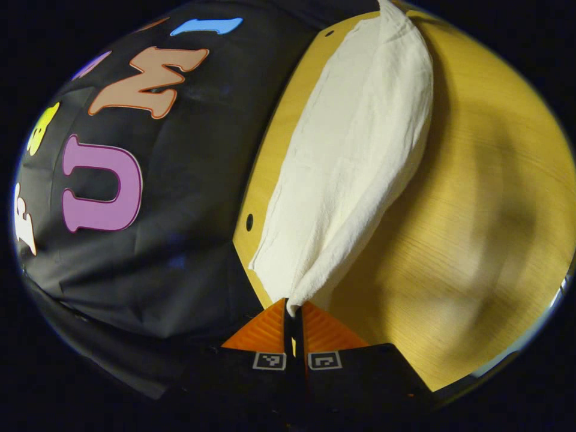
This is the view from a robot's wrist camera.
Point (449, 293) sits 10.4 cm from the camera.
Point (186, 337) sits 53.3 cm from the camera.
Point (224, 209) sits 60.6 cm from the camera.
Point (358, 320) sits 17.7 cm from the camera.
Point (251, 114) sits 51.9 cm from the camera.
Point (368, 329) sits 16.1 cm from the camera.
